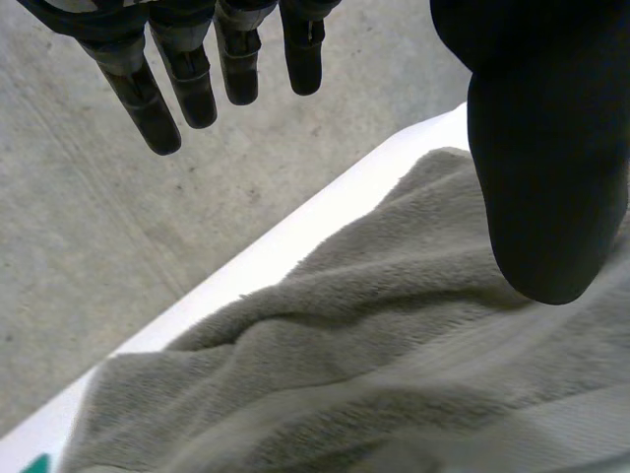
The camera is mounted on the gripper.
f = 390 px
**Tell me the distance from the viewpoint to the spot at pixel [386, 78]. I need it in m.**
0.953

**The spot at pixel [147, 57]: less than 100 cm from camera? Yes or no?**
Yes.

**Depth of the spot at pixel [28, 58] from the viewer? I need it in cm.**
52.8

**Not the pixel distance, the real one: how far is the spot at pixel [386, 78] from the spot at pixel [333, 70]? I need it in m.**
0.171

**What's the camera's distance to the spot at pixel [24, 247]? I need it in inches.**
20.3

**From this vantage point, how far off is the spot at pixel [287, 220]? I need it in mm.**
731

